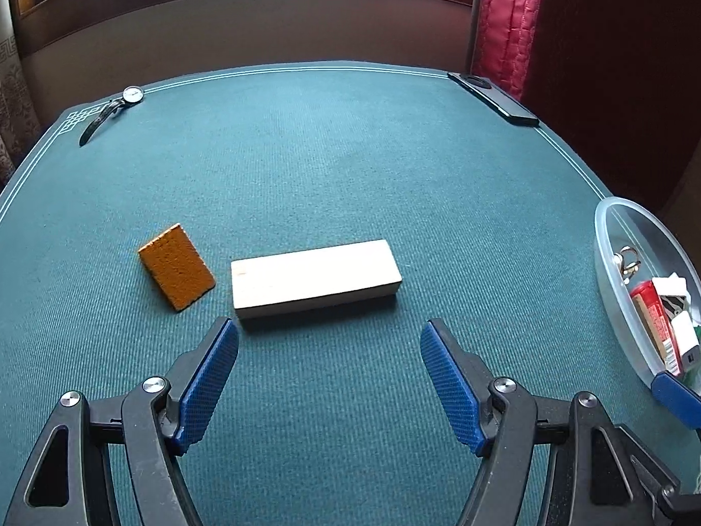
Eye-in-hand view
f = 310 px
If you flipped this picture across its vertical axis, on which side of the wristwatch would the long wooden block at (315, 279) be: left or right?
left
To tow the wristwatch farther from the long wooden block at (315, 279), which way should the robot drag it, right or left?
left
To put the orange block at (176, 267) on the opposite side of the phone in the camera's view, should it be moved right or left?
right
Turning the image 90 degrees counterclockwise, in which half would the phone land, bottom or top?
top
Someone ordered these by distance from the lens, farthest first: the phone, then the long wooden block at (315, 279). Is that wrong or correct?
correct
